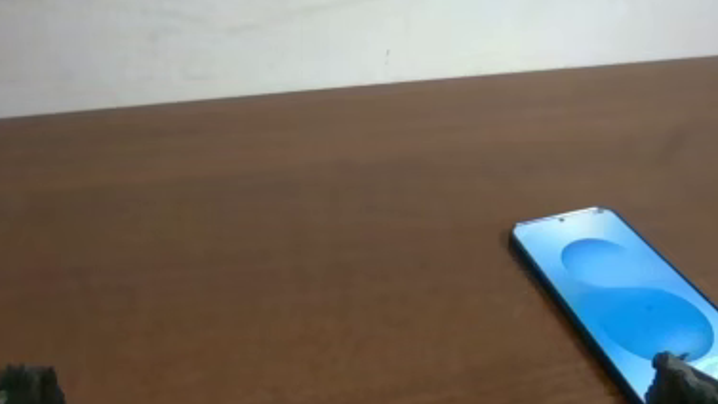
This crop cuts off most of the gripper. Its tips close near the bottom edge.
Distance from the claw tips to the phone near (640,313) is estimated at 28.0 cm.
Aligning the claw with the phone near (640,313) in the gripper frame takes 15.0 cm to the right and 13.6 cm down.
